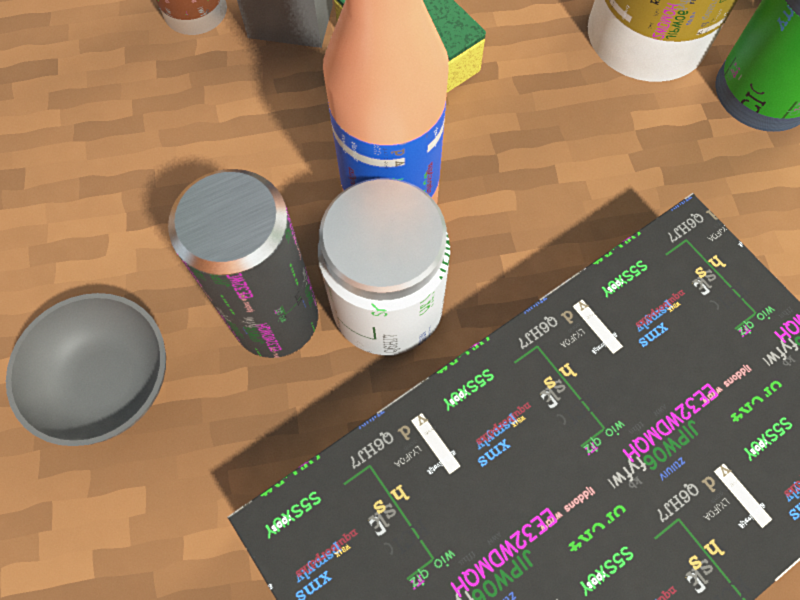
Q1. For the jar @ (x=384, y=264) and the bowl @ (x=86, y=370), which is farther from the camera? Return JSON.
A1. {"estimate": "bowl"}

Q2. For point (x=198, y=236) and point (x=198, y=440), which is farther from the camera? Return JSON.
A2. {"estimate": "point (x=198, y=440)"}

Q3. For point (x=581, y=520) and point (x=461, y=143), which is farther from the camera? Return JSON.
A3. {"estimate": "point (x=461, y=143)"}

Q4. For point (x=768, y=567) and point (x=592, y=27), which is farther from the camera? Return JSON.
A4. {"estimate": "point (x=592, y=27)"}

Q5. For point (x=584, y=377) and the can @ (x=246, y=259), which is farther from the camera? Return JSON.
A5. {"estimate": "point (x=584, y=377)"}

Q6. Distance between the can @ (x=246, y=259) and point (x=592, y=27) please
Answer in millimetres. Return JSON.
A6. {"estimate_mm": 335}

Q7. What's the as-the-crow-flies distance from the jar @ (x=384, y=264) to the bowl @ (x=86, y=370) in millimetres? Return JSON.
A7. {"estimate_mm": 206}

